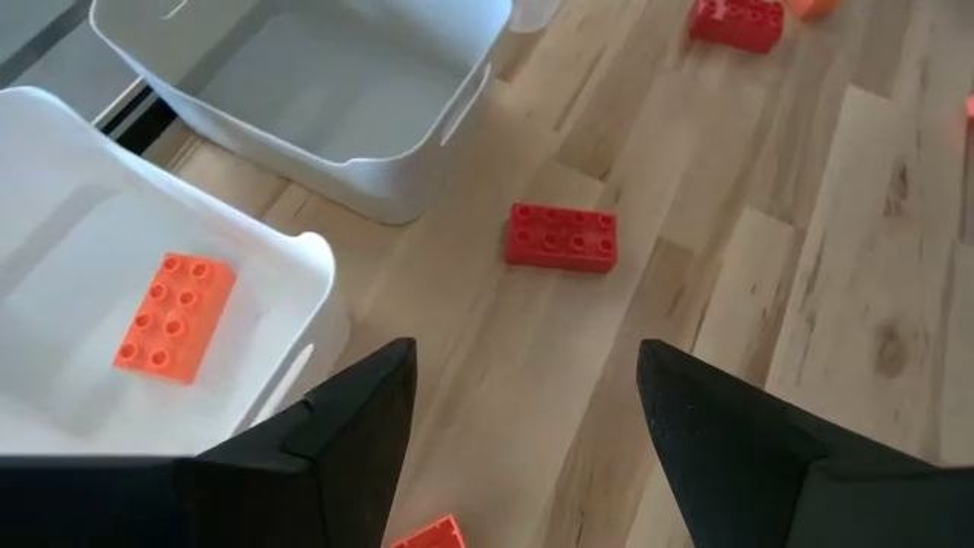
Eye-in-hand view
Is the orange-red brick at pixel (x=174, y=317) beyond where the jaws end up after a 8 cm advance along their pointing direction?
Yes
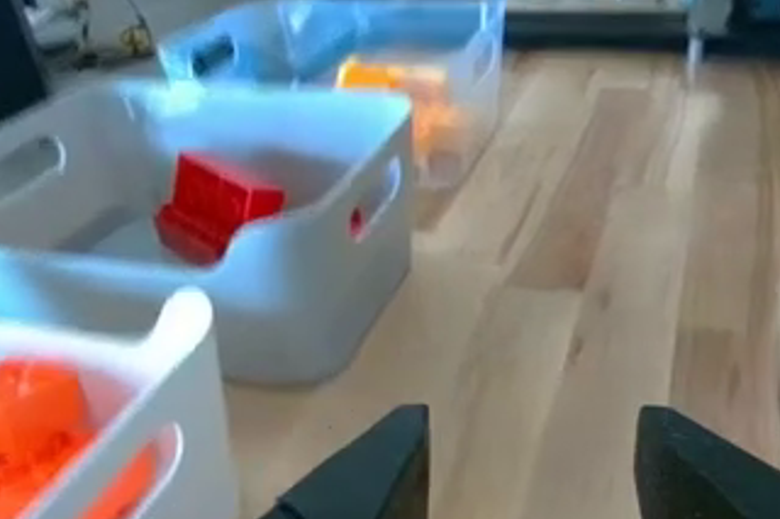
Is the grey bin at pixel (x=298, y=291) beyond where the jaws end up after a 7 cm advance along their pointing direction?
Yes
